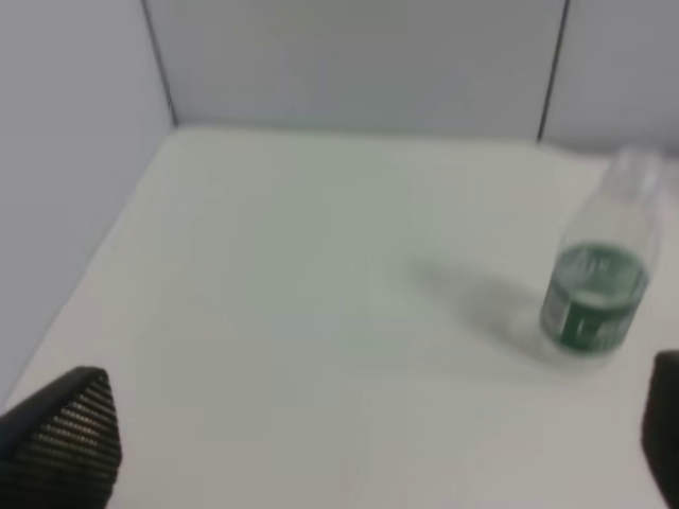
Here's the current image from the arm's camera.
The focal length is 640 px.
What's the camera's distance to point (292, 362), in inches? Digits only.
17.7
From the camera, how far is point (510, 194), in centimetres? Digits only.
60.0
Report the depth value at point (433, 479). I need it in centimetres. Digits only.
37.4
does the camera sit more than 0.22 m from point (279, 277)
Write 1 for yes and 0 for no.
1
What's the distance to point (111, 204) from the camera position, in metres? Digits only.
0.586
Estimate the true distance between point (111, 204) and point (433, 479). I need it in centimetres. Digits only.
37.7
